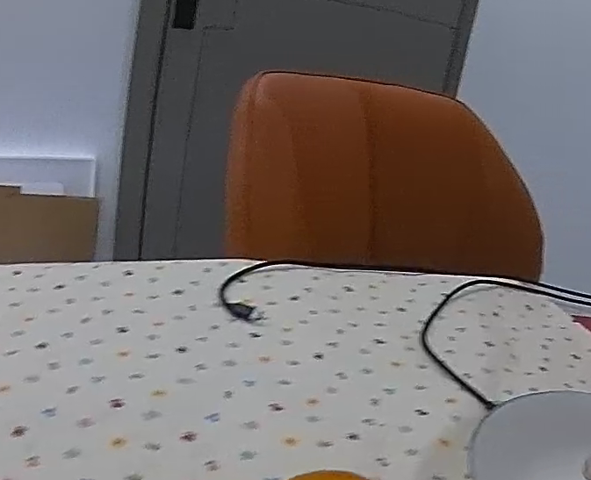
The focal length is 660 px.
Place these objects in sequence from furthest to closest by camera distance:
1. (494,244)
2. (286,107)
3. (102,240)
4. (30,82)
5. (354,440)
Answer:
(102,240), (30,82), (494,244), (286,107), (354,440)

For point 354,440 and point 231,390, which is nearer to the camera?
point 354,440

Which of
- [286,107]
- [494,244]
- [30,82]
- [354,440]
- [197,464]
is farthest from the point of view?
[30,82]

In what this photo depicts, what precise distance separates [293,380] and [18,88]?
1.403m

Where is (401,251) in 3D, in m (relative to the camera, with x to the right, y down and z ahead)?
(0.128, 0.012, 0.789)

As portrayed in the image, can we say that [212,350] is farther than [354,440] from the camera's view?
Yes

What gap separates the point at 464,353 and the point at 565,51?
1142mm

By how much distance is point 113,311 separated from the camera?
441mm

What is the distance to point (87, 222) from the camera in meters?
1.601

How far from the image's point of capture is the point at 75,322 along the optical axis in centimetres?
41.7

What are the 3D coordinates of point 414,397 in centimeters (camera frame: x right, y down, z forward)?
(7.3, 9.6, 39.2)

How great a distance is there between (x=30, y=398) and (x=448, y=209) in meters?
0.593

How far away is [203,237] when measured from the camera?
176.0 cm

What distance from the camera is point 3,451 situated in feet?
0.941

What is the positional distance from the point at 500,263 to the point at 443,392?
0.444 m

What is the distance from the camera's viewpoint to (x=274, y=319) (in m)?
0.464

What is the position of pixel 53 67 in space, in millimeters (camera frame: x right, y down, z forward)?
(-595, -452, 1523)

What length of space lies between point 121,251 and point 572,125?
1155 millimetres

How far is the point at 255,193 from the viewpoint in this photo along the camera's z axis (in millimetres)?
602

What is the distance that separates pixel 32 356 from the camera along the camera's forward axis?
1.219 feet

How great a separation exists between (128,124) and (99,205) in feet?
0.712

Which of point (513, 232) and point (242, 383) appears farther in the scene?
point (513, 232)

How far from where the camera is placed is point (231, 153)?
623 mm
